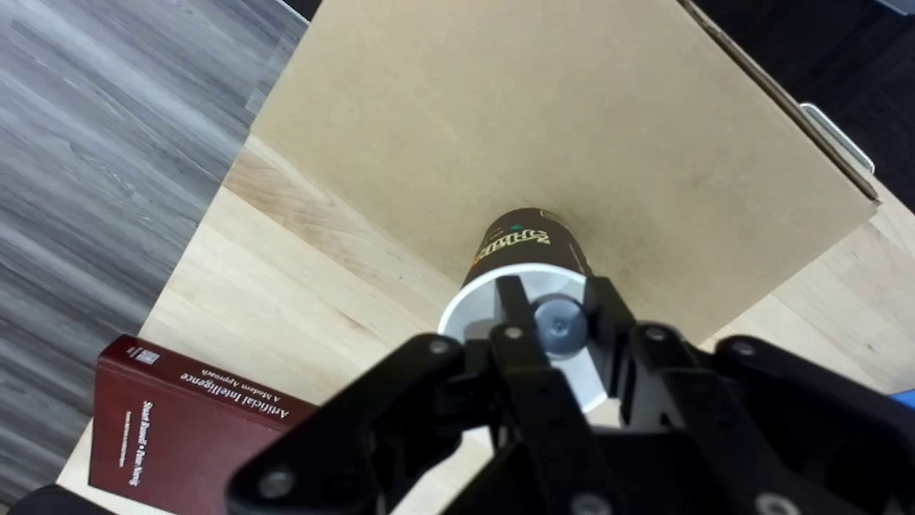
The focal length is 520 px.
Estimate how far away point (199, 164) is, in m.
1.347
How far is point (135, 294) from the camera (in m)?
1.554
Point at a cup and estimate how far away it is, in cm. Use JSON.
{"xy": [529, 249], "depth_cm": 22.0}
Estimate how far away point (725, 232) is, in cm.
32.0
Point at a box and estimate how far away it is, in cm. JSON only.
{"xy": [462, 111], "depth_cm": 30.2}
